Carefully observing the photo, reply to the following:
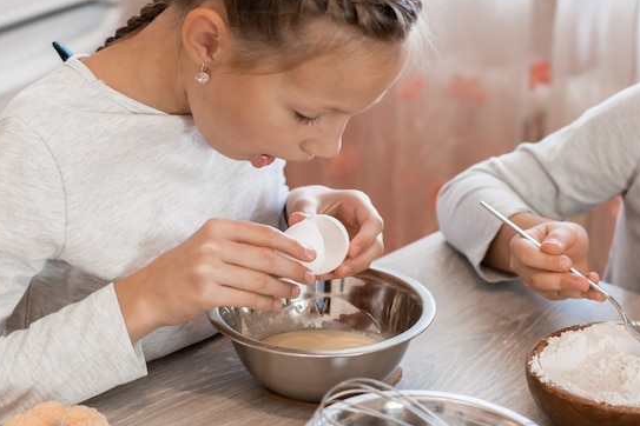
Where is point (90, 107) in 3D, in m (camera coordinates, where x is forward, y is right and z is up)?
(1.23, -0.29, 0.13)

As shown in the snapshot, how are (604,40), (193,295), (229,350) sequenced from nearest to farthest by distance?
1. (193,295)
2. (229,350)
3. (604,40)

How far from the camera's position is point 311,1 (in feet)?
3.55

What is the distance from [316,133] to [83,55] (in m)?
0.36

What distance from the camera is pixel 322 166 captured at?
10.1 feet

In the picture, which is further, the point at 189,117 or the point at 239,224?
the point at 189,117

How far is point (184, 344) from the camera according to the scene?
49.8 inches

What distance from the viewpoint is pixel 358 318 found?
1.30m

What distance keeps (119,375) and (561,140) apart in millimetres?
846

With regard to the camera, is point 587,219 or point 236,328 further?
point 587,219

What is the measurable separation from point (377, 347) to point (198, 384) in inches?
9.4

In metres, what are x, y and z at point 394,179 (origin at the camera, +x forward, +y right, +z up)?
(2.92, 0.22, 0.10)

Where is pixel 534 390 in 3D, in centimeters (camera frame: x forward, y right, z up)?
(107, 23, -19)

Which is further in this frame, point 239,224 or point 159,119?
point 159,119

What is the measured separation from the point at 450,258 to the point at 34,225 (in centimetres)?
65

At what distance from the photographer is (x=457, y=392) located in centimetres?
115

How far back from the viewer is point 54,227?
1.18m

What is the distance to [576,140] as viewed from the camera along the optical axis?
157 centimetres

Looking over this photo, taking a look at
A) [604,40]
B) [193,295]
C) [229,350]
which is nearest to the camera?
[193,295]

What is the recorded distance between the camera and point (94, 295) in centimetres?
113

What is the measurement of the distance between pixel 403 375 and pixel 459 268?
0.35 m

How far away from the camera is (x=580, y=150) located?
1.57 meters

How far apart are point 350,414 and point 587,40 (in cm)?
169
